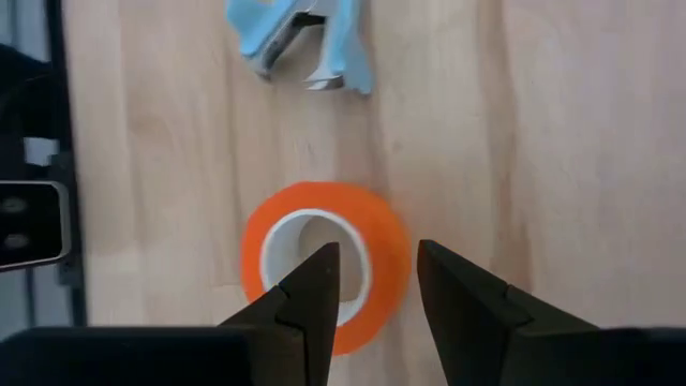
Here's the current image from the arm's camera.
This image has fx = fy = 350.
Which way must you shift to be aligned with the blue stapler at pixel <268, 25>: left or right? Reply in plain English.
Left!
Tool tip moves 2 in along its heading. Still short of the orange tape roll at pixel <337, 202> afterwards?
nope
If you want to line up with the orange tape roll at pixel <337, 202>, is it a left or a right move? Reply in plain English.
From what I can see, left.
